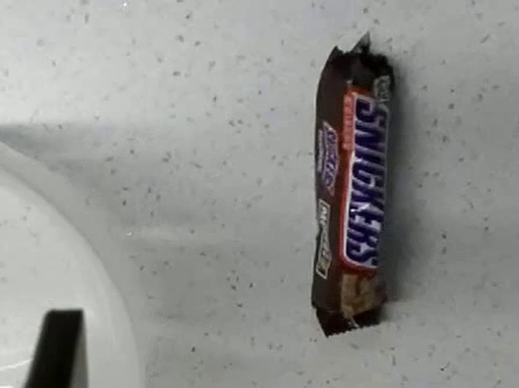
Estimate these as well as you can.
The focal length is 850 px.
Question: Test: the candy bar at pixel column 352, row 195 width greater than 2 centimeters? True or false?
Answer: true

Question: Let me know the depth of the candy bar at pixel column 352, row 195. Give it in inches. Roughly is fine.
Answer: 14 inches

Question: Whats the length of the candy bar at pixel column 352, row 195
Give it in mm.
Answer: 135 millimeters

